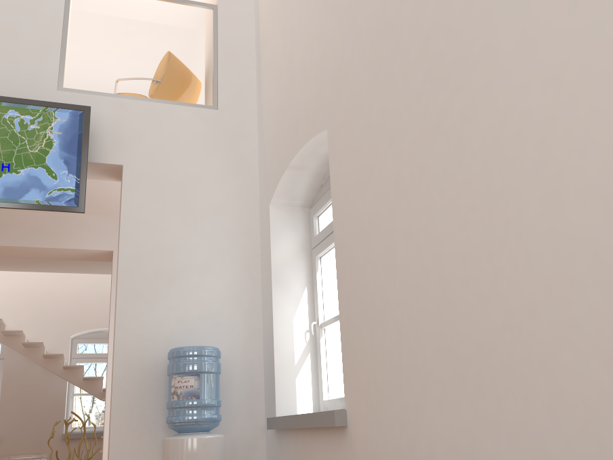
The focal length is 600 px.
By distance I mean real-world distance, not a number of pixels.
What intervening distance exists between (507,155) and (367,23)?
1465mm

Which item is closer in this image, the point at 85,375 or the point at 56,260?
the point at 56,260

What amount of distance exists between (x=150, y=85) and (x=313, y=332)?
98.9 inches

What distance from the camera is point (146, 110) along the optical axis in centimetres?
503

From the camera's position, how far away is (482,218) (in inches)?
81.8

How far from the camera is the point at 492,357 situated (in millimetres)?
1982

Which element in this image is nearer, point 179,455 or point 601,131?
point 601,131

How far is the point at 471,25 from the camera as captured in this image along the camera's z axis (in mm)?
2213

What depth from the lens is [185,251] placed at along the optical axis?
4.76 meters

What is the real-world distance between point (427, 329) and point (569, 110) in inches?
40.5

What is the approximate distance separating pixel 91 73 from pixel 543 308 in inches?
171

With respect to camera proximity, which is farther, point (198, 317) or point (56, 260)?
point (56, 260)

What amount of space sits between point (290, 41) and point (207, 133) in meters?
1.15

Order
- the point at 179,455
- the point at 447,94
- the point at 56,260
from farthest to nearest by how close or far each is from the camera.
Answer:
the point at 56,260 → the point at 179,455 → the point at 447,94

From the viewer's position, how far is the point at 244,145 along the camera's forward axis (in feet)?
17.1

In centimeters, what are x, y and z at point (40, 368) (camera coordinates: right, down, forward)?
(-441, 231, 993)

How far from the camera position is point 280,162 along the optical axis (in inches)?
179

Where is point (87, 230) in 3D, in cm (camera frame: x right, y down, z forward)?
(-255, 1, 698)

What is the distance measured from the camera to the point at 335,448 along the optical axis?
320 cm

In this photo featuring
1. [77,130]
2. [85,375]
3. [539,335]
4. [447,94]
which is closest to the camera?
[539,335]

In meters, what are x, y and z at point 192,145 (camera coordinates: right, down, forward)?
(-0.96, -0.71, 5.06)

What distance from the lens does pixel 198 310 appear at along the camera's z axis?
464 cm

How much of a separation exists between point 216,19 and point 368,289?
363 cm
